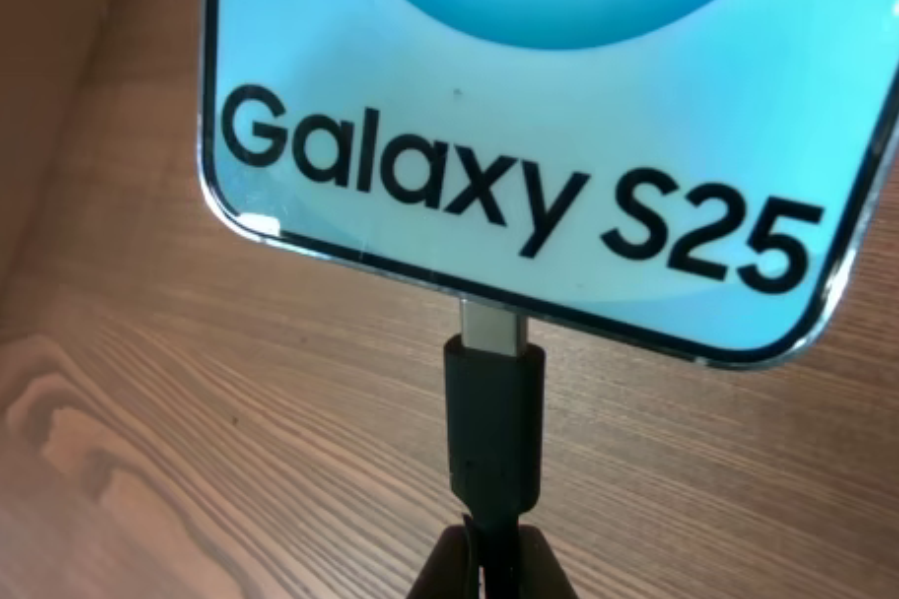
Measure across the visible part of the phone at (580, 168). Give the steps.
Actual span ≈ 7.0 cm
Opposite edges: (200, 168), (886, 168)
Apparent span = 886 - 200 = 686 px
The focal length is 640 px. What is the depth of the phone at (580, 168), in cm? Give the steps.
Distance = focal length * actual span / apparent span = 640 * 7.0 / 686 = 6.5 cm
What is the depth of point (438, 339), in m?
0.373
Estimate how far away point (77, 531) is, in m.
0.533
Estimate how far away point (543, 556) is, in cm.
8.1
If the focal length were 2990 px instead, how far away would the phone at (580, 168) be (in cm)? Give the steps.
Distance = focal length * actual span / apparent span = 2990 * 7.0 / 686 = 30.5 cm
